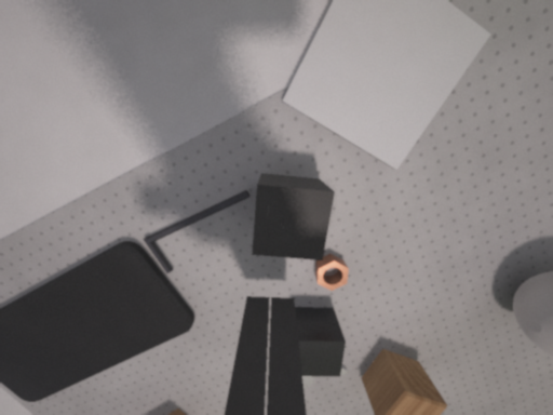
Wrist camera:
* **3D dist the tile at (383, 70) to the cube at (292, 216) (mm):** 89
* **camera-to-nut at (334, 278) distance (mm):** 153
* **distance camera to the tile at (383, 70) (mm):** 116
* **more distant of the block at (320, 342) / the point at (342, 35):** block at (320, 342)
* **depth at the cube at (292, 216) (mm):** 106
* **distance camera to the point at (298, 37) (mm):** 117
* **camera-to-point at (536, 397) distance (mm):** 194
